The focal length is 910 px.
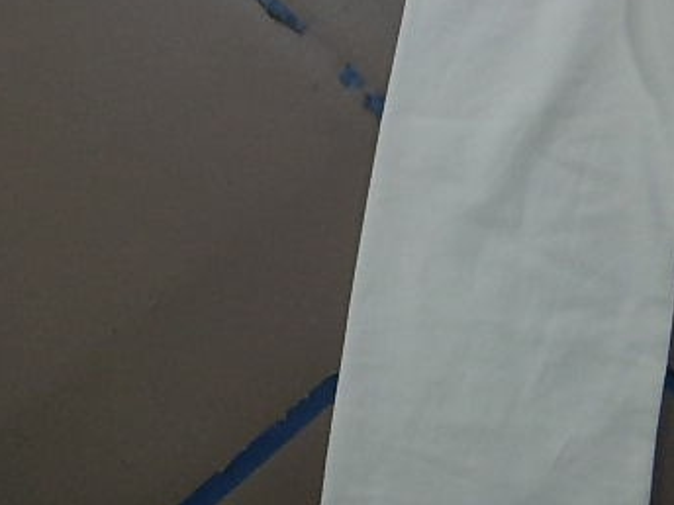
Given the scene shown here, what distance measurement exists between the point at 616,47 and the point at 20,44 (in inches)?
11.39

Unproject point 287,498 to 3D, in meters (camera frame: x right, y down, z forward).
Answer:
(-0.020, 0.101, 0.370)

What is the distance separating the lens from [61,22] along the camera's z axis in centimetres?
45.1

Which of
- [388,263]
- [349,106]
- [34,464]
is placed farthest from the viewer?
[349,106]

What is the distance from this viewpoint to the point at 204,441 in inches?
14.86

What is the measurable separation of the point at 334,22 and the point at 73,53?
0.424 feet

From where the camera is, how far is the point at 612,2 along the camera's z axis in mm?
456

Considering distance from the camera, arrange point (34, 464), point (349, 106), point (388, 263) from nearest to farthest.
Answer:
point (34, 464) → point (388, 263) → point (349, 106)

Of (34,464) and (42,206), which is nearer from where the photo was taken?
(34,464)

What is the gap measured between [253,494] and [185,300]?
9.0 cm

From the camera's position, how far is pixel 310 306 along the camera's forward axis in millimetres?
399

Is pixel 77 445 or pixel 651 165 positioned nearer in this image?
pixel 77 445

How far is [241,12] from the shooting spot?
0.45 meters

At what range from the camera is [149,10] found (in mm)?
453

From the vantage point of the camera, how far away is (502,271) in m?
0.41

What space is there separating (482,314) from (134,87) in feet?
0.65

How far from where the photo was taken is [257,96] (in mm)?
437

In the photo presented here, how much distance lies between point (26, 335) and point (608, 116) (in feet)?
0.93

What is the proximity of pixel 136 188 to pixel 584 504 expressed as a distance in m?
0.24

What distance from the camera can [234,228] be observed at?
41.2 centimetres

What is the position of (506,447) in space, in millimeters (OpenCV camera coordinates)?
(69, 80, 377)

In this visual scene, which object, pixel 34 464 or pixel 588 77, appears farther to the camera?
pixel 588 77

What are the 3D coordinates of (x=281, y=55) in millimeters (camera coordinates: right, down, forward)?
(-27, -96, 445)
